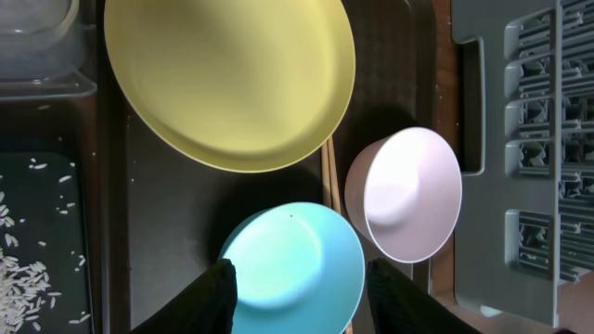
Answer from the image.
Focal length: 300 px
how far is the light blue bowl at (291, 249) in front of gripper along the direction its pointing 5.2in.
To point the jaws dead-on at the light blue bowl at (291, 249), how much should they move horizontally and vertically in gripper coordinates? Left 0.2in, then down 4.2in.
